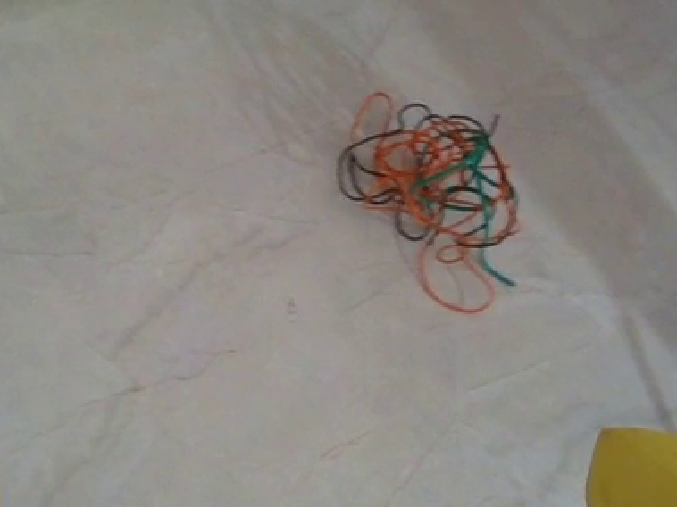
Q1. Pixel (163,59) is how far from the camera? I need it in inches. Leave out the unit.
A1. 14.9

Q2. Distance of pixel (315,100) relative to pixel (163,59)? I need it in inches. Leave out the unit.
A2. 3.7

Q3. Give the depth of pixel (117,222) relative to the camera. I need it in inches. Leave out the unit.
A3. 13.3

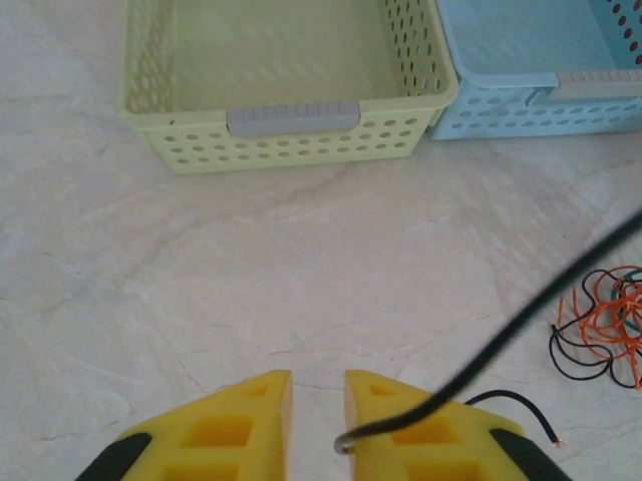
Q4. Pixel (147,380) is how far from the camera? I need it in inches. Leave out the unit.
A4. 10.1

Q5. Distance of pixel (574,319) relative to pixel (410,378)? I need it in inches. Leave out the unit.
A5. 5.1

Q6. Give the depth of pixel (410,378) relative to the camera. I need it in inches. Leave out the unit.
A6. 10.4

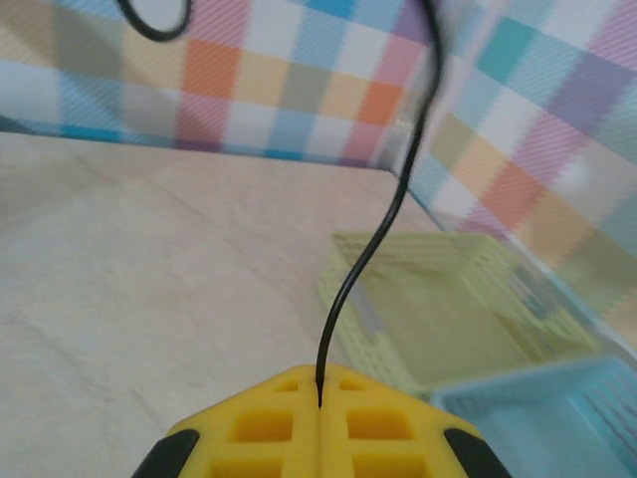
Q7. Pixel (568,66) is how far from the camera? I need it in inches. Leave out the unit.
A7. 22.1

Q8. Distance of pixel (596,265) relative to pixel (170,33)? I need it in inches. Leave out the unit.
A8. 27.4

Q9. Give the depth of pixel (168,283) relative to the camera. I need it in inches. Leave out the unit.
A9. 17.1

